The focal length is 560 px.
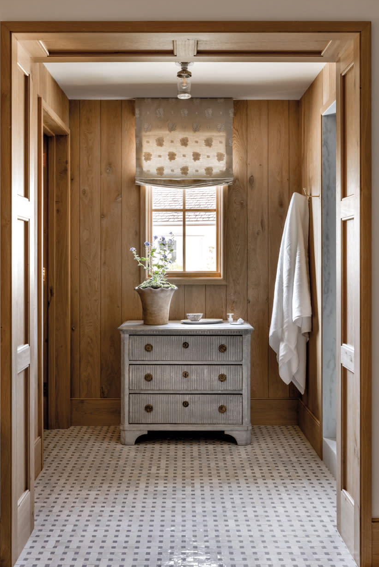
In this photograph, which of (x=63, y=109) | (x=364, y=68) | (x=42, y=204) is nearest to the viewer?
(x=364, y=68)

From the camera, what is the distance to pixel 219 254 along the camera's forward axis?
14.7ft

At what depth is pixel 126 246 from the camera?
4.44m

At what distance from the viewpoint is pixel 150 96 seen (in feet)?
14.1

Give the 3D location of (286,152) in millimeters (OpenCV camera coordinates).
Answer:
(753, -1022, 4397)

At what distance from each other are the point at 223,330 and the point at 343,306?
55.2 inches

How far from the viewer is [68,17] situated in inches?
90.9

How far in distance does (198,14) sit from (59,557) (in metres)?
2.36

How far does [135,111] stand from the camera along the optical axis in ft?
14.2

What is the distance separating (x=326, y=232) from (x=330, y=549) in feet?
6.31

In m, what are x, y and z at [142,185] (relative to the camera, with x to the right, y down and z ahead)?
(-0.36, -0.76, 4.39)

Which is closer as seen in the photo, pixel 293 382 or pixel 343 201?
pixel 343 201

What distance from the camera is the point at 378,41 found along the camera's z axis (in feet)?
7.61

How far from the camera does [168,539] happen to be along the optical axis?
2579mm

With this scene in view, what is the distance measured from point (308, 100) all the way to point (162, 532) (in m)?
3.01

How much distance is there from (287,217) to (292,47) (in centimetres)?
171

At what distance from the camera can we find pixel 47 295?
426 cm

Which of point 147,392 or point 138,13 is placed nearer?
point 138,13

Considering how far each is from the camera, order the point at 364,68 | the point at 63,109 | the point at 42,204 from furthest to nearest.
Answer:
the point at 63,109, the point at 42,204, the point at 364,68

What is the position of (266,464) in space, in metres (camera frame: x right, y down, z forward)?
(0.49, 1.15, 3.58)

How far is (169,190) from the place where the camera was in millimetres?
4462

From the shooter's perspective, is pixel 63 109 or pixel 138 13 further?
pixel 63 109

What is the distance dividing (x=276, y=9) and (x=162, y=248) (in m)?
2.30
